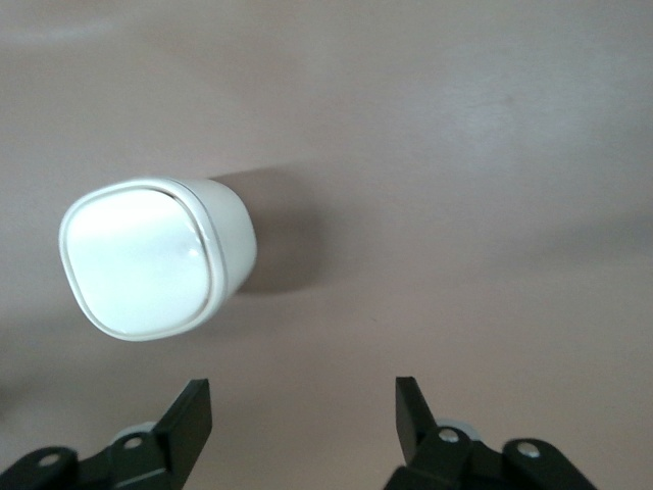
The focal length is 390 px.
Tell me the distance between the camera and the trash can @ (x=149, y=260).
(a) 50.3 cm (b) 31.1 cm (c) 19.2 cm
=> b
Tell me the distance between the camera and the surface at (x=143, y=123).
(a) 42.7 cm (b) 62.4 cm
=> a
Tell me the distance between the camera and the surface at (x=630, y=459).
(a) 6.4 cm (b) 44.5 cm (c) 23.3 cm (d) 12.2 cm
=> b
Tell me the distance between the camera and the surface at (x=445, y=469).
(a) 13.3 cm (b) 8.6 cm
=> b
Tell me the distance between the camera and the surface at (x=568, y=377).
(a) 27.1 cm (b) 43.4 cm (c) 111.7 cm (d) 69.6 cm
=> b
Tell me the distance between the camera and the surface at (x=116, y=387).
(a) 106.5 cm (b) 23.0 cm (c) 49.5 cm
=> c
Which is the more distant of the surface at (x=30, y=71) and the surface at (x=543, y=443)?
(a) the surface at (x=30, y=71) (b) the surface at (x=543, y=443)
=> a
